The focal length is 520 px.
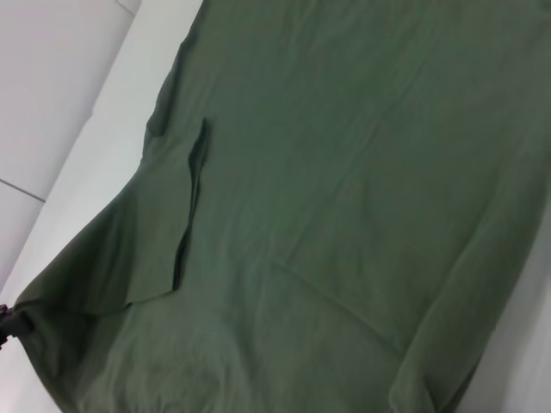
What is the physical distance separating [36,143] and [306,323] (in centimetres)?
74.3

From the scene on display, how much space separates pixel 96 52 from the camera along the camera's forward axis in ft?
3.10

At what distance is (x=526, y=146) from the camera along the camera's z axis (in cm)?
23.8

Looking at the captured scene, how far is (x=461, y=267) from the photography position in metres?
0.24

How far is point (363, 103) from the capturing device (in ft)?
1.12

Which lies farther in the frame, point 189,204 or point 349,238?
point 189,204

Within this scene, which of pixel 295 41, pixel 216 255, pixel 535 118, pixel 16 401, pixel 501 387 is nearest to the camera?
pixel 501 387

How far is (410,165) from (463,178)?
0.118 ft

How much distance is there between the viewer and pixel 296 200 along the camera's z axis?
0.35 metres

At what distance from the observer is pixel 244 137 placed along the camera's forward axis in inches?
17.43

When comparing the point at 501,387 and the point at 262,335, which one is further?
the point at 262,335

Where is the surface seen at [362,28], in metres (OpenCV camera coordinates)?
(0.061, -0.132, 0.385)

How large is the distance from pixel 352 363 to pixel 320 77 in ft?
0.74

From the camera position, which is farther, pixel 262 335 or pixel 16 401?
pixel 16 401

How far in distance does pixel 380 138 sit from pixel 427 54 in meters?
0.06

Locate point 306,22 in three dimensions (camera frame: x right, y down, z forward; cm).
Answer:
(2.3, -16.2, 45.6)

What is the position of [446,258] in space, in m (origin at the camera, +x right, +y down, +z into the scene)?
(0.077, 0.023, 0.243)

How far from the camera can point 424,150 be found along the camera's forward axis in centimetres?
28.3

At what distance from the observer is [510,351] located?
8.33 inches

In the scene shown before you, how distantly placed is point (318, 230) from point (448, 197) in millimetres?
87

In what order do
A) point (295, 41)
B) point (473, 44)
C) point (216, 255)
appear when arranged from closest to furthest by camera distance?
1. point (473, 44)
2. point (216, 255)
3. point (295, 41)

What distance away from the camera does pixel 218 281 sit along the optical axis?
37.3 cm

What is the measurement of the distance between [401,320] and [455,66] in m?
0.15
